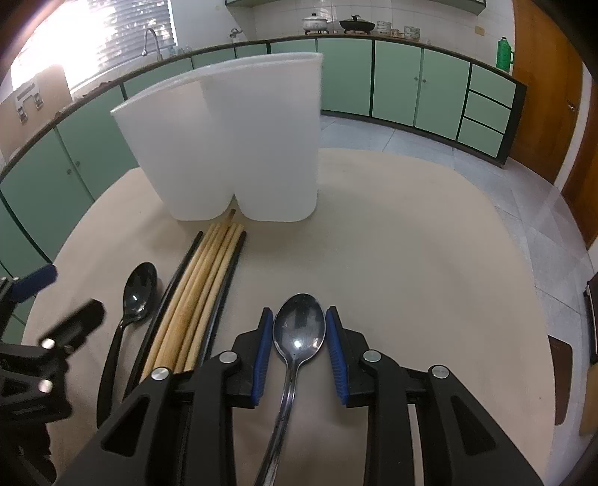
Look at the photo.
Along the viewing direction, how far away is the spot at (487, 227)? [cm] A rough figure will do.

16 cm.

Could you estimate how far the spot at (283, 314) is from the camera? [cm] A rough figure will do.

12 cm.

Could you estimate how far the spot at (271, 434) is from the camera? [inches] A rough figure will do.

3 in.

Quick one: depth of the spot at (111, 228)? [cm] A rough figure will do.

20 cm.

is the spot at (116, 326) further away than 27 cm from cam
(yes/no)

No.

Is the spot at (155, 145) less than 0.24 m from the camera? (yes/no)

Yes.

